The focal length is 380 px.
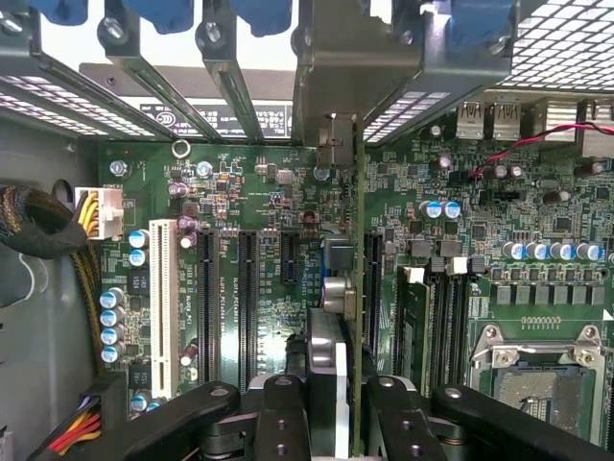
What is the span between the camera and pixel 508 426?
0.09 m

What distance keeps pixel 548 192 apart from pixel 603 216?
34 millimetres

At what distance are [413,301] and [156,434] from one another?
127 millimetres

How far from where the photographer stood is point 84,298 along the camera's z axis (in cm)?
18.2

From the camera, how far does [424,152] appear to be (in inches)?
7.54

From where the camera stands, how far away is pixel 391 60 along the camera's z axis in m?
0.08

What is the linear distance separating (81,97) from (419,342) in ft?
0.52

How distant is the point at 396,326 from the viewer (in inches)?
7.69

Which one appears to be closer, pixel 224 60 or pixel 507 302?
pixel 224 60

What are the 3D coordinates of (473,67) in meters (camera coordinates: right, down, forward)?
(0.037, -0.037, 0.082)

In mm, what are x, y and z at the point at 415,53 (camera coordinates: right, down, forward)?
(24, -39, 81)

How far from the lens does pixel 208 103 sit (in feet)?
0.39

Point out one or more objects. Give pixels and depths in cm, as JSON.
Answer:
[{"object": "green motherboard", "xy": [289, 250], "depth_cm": 18.3}]

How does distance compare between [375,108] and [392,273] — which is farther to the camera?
[392,273]

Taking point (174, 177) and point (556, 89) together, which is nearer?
point (556, 89)

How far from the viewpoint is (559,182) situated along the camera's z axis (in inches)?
7.74

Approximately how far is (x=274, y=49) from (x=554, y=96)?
0.14 metres

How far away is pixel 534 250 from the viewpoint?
0.19m
